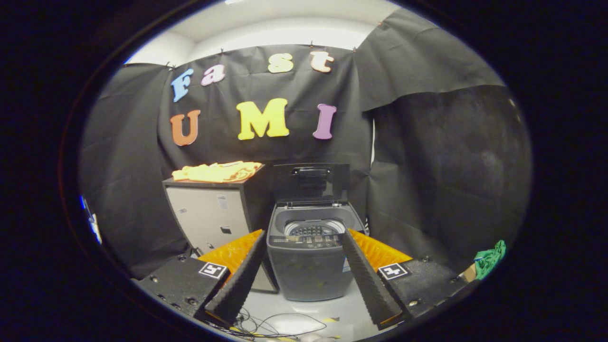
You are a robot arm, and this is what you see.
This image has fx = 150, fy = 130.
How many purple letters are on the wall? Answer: One
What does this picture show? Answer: A fisheye view past two gripper fingers shows an open top-loading washing machine beside a grey cabinet with yellow-orange cloth on top, in front of black hangings with colourful letters.
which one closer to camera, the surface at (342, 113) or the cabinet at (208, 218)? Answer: The cabinet at (208, 218).
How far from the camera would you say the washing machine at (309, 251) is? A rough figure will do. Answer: 409 mm.
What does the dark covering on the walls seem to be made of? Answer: It seems to be made of black fabric.
